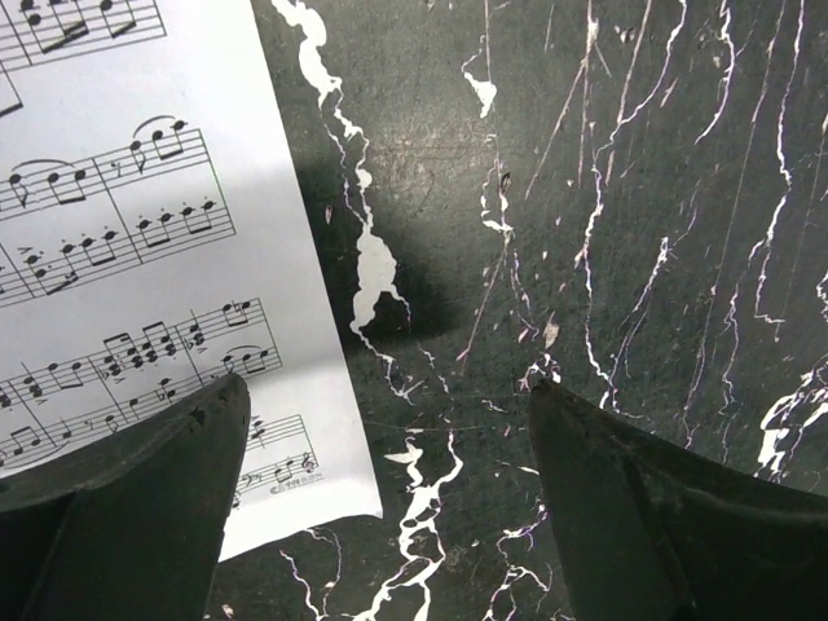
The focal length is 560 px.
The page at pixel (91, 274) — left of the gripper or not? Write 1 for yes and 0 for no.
1
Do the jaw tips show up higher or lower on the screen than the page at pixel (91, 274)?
lower
